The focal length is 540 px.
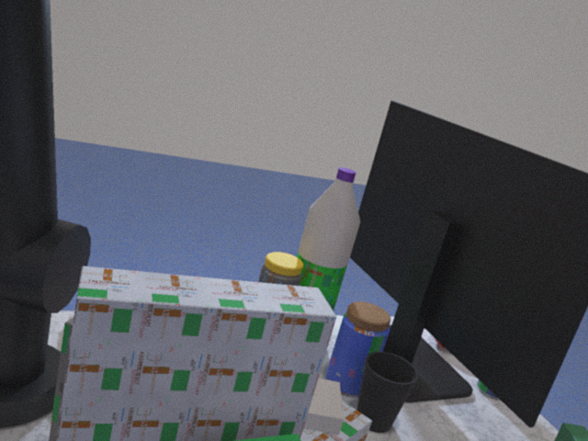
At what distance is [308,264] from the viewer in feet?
2.943

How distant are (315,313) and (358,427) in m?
0.278

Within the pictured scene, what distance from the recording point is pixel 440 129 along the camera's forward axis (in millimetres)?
930

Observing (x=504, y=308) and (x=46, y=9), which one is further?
(x=504, y=308)

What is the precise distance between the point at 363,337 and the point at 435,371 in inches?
8.84

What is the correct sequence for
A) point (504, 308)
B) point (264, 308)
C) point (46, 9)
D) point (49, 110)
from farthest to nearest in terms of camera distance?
point (504, 308) → point (49, 110) → point (46, 9) → point (264, 308)

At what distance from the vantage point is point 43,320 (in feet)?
2.104

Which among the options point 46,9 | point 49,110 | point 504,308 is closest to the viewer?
point 46,9

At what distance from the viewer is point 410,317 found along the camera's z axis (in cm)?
91.8

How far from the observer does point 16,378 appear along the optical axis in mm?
643

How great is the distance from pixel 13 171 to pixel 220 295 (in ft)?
0.812

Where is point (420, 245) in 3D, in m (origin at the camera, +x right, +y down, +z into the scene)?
(0.215, 0.043, 0.910)

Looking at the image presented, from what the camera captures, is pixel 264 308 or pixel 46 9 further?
pixel 46 9

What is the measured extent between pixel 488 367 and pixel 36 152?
651mm

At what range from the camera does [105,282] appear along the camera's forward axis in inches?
16.42

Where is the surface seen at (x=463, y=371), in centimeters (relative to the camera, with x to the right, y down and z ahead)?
(31.4, 28.0, 98.6)

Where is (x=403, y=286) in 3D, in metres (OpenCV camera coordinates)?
(0.201, 0.120, 0.984)

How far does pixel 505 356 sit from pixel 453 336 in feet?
0.360

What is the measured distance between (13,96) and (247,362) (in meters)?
0.308

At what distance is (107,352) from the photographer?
1.344ft

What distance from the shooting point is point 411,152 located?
999 mm

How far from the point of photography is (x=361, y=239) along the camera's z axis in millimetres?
1125
